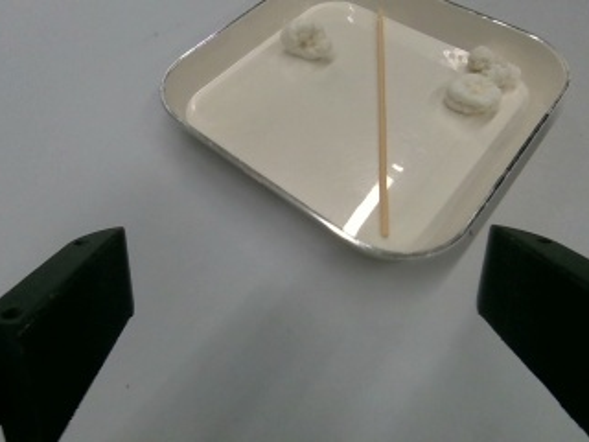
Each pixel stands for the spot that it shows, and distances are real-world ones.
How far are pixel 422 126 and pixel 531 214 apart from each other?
0.199ft

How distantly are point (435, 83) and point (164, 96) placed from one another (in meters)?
0.135

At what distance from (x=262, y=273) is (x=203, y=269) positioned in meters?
0.023

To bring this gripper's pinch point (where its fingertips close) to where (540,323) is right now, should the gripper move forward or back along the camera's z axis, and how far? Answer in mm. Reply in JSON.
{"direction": "back", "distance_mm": 34}

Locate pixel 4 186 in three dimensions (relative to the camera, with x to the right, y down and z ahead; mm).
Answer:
(-134, -16, 173)

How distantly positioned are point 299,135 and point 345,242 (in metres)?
0.066

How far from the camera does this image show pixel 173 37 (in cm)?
22.9

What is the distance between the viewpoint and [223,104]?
20.0 cm

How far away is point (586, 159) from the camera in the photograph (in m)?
0.189

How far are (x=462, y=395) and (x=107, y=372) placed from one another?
0.397 feet

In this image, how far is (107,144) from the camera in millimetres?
187

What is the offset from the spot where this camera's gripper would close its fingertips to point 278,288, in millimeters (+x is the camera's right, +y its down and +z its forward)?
(-7, 18, 39)

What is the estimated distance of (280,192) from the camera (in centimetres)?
15.4

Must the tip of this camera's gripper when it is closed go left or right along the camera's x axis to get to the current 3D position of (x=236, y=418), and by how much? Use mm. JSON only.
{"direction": "left", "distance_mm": 20}

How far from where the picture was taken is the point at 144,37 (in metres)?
0.229

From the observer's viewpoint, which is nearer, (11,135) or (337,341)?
(337,341)

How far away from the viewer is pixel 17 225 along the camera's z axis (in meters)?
0.163

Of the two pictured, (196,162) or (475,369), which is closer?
(475,369)

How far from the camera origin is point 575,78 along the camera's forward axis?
0.217 m

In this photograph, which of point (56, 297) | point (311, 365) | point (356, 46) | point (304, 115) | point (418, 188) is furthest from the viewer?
point (356, 46)

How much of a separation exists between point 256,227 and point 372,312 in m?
0.057

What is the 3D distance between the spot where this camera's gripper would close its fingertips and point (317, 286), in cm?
4.4

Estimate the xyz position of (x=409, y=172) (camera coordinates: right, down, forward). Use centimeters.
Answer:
(5.0, -2.2, 18.1)

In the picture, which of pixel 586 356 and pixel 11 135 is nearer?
pixel 586 356

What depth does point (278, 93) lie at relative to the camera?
8.05 inches

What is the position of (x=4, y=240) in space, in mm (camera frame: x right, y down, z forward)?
(-123, 8, 159)

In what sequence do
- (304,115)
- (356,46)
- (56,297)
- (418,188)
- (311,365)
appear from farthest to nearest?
(356,46)
(304,115)
(418,188)
(311,365)
(56,297)
